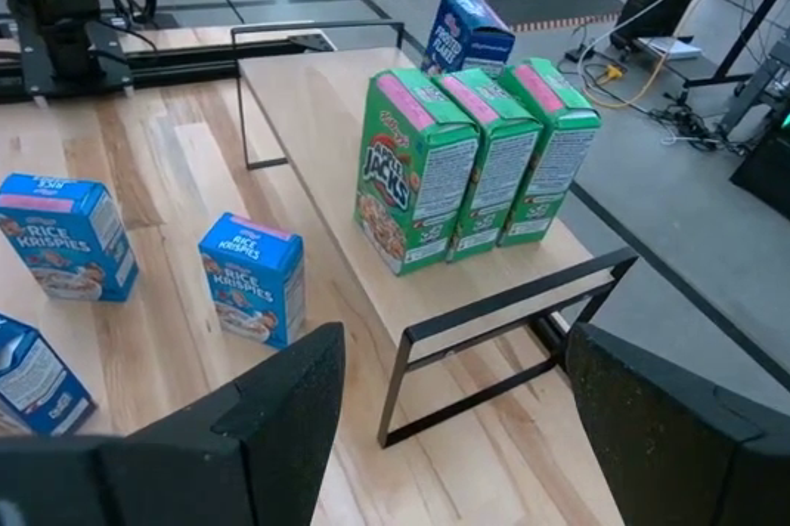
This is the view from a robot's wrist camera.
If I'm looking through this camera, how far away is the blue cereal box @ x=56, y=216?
0.380m
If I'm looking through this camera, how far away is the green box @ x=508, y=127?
0.295m
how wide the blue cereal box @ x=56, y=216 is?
0.095m
